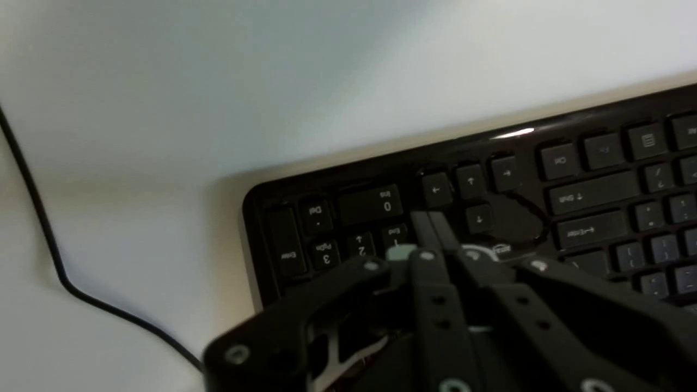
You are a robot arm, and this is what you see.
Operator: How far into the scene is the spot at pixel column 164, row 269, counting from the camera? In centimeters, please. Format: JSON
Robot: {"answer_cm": 23.0}
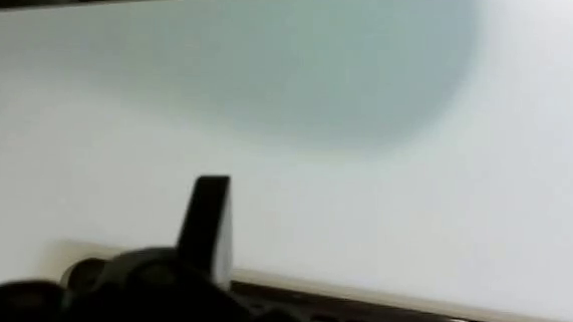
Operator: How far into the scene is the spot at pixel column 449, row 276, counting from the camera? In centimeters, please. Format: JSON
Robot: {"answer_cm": 51.6}
